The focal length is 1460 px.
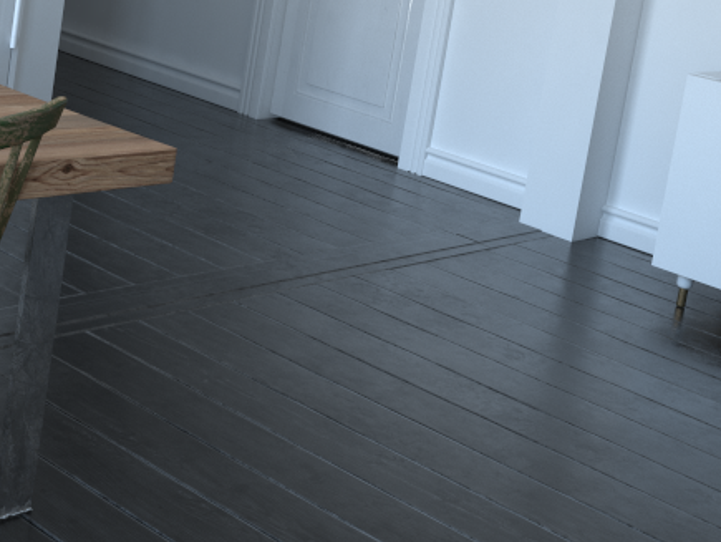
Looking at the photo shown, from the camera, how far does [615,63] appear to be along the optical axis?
513cm

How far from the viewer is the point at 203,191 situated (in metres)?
5.08

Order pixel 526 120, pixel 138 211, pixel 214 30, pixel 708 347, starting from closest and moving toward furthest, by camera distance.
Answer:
pixel 708 347, pixel 138 211, pixel 526 120, pixel 214 30

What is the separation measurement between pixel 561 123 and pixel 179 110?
186 cm

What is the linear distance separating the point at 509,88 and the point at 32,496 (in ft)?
10.6

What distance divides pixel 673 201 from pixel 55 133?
256 cm

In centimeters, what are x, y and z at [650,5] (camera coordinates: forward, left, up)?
(515, -103, 93)

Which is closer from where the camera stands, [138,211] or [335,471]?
[335,471]

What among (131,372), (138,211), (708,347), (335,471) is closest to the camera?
(335,471)

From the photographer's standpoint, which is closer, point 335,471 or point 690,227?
point 335,471

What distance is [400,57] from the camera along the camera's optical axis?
5947 mm

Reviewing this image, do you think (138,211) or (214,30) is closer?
(138,211)

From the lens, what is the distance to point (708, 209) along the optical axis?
4516 millimetres

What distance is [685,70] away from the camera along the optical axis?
5.10 metres

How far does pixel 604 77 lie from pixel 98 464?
273 centimetres

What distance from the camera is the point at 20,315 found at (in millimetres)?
2593

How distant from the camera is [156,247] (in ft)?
14.4

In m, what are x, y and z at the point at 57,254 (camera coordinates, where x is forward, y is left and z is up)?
(2.60, 0.54, 0.03)

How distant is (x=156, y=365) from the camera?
3.52m

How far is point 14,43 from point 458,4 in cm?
180

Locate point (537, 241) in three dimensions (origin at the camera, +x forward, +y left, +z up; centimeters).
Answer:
(519, -62, 11)

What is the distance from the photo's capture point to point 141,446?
10.2 ft

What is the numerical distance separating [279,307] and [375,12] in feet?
7.45
